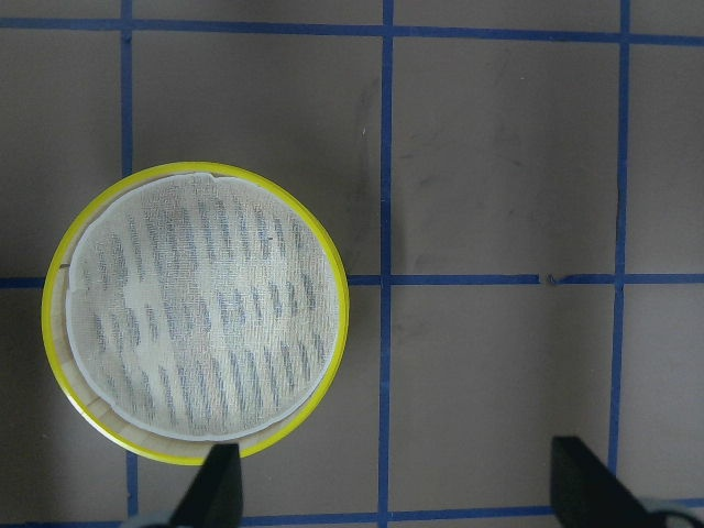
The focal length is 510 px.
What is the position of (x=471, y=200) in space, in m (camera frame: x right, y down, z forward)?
(0.111, -0.059, 0.500)

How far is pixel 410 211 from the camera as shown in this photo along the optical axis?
1.629 feet

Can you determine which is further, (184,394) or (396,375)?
(396,375)

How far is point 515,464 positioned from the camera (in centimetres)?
51.8

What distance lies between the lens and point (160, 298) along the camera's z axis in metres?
0.40

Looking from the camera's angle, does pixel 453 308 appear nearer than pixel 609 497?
No

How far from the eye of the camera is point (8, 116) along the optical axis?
465 mm

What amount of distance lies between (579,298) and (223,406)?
1.168 ft

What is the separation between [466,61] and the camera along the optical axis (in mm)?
493

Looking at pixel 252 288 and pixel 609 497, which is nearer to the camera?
pixel 609 497

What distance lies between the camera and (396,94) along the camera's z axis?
49.0 centimetres

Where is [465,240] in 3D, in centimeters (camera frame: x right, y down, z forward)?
(10.6, -2.0, 50.2)

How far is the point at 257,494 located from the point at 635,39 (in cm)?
58.7

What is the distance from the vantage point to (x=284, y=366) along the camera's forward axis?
408mm

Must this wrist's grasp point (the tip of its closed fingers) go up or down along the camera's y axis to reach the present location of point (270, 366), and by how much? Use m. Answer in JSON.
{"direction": "down", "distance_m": 0.025}

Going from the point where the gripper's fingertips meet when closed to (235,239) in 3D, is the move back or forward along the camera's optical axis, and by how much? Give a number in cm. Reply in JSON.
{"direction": "forward", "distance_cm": 24.0}

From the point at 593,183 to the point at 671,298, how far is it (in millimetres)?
146

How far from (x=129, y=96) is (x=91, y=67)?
0.04m

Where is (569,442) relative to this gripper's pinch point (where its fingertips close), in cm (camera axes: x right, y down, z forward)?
(4.7, -1.0, -1.9)

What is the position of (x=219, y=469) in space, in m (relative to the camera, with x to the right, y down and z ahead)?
(-0.035, 0.052, 0.128)

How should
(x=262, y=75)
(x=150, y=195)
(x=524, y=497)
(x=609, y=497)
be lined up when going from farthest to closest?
(x=524, y=497) > (x=262, y=75) > (x=150, y=195) > (x=609, y=497)

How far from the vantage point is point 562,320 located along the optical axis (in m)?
0.51

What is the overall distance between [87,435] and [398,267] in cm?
33.9

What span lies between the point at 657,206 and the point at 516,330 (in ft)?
0.63

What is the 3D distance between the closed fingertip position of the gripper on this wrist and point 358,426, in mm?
360

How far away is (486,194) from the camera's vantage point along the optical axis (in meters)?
0.50

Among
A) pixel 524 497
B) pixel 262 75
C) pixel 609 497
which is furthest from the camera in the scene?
pixel 524 497
